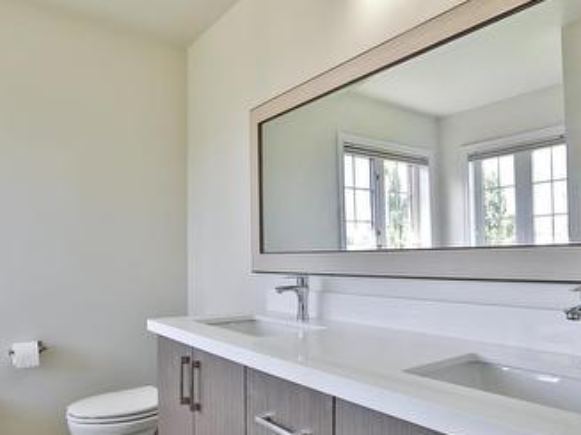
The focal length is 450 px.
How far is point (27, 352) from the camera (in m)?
2.248
